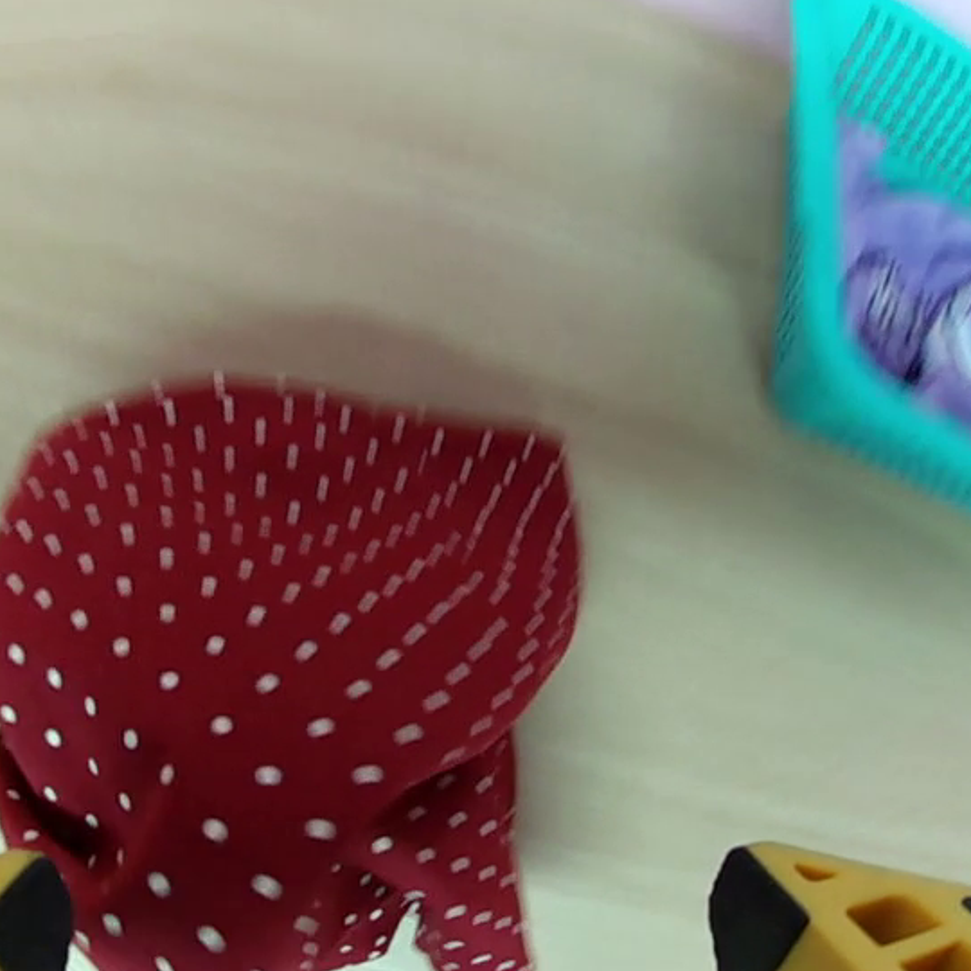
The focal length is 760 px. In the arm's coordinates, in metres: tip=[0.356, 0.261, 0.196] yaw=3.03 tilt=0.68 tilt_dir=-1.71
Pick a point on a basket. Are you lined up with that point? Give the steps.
Basket: pixel (864, 27)
Spot straight below the gripper: (378, 765)
Error right in the picture ≈ 0.249 m
Error up in the picture ≈ 0.327 m
Picture right, in the arm's axes = (cos(yaw), sin(yaw)) = (cos(3.03), sin(3.03)) = (-0.994, 0.111)
Picture up, in the arm's axes = (-sin(yaw), cos(yaw)) = (-0.111, -0.994)
Move = error right * picture right + error up * picture up = 0.249 * (-0.994, 0.111) + 0.327 * (-0.111, -0.994) = (-0.284, -0.297) m
Target = tip + move = (0.356, 0.261) + (-0.284, -0.297) = (0.072, -0.036) m
Distance to move = sqrt((-0.284)^2 + (-0.297)^2) = 0.411 m
Lined up (within 0.02 m)? 0.411 >= 0.02, so no
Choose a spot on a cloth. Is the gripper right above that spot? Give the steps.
Cloth: pixel (959, 304)
Spot straight below the gripper: (378, 765)
Error right in the picture ≈ 0.298 m
Error up in the picture ≈ 0.196 m
Picture right, in the arm's axes = (cos(yaw), sin(yaw)) = (cos(3.03), sin(3.03)) = (-0.994, 0.111)
Picture up, in the arm's axes = (-sin(yaw), cos(yaw)) = (-0.111, -0.994)
Move = error right * picture right + error up * picture up = 0.298 * (-0.994, 0.111) + 0.196 * (-0.111, -0.994) = (-0.318, -0.162) m
Target = tip + move = (0.356, 0.261) + (-0.318, -0.162) = (0.038, 0.099) m
Distance to move = sqrt((-0.318)^2 + (-0.162)^2) = 0.357 m
Lined up (within 0.02 m)? 0.357 >= 0.02, so no
